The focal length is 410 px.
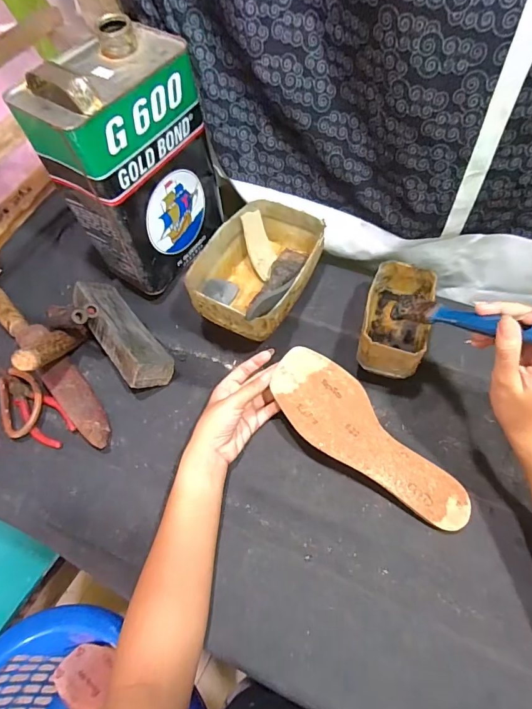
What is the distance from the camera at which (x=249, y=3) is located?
53.6 cm

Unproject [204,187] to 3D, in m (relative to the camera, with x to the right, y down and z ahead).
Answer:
(-0.080, -0.218, 0.542)

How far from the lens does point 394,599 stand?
36.6cm

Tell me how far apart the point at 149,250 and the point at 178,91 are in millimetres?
172

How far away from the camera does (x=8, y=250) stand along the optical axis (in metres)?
0.632

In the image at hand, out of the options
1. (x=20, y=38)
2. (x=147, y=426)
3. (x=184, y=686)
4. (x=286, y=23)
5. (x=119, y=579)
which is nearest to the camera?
(x=184, y=686)

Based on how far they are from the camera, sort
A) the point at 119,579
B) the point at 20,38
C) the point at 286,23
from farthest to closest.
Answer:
the point at 20,38, the point at 286,23, the point at 119,579

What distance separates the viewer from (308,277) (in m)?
0.511

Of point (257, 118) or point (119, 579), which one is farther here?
point (257, 118)

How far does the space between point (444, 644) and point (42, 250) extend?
0.693m

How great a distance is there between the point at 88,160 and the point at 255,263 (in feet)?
0.756

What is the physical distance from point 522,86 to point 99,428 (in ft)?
1.993

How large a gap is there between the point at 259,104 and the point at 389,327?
1.388 ft

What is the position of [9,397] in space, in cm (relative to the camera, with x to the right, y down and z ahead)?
(-30.6, 5.2, 49.2)

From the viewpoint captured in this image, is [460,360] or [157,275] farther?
[157,275]

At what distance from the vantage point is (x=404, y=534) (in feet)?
1.292

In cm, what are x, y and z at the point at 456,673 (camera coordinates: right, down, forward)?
(16.3, 27.3, 33.3)

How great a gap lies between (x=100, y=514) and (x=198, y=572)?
0.440ft

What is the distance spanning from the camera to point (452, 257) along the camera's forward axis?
2.263 feet

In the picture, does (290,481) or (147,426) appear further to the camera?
(147,426)

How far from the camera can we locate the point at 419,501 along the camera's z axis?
0.389 m

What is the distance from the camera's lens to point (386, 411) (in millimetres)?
493

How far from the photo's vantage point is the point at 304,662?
34.6 centimetres
